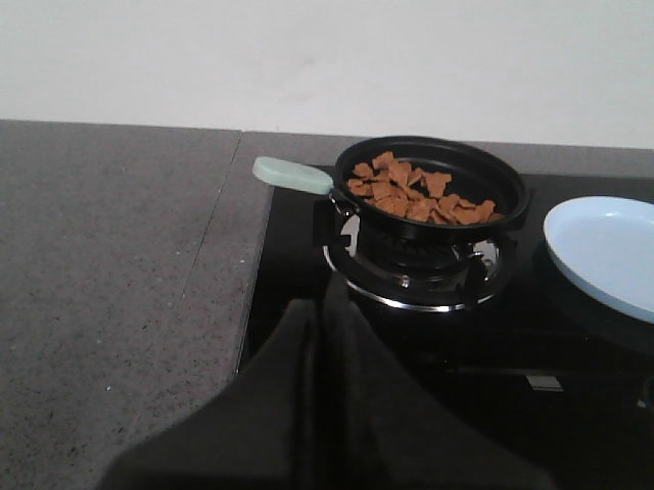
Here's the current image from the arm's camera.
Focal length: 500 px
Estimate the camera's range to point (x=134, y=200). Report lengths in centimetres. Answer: Estimated at 54.9 cm.
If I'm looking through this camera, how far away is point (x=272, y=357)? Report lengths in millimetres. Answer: I'd say 91 mm.
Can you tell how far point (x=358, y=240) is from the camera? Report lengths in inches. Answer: I'd estimate 18.3 in.
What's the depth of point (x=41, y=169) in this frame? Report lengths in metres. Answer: Approximately 0.595 m.
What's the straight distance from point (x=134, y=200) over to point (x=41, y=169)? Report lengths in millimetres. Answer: approx 140 mm
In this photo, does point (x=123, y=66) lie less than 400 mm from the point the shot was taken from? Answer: No.
